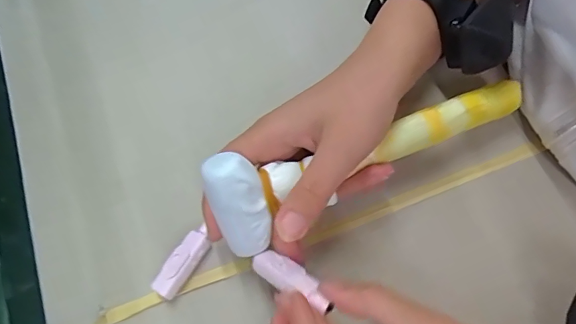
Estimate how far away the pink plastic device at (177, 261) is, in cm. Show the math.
Edges: (205, 225), (157, 293)
True size across the line of sight ≈ 5.6 cm
Size in the image = sqrt((205 - 157)^2 + (293 - 225)^2) = 83 px
Focal length ≈ 450 px
Distance from the camera = focal length * true size / size in the image = 450 * 5.6 / 83 = 30.4 cm
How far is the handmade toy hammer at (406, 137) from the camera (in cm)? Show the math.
Edges: (205, 187), (519, 106)
True size across the line of sight ≈ 20.0 cm
Size in the image = sqrt((519 - 205)^2 + (187 - 106)^2) = 324 px
Distance from the camera = focal length * true size / size in the image = 450 * 20.0 / 324 = 27.8 cm
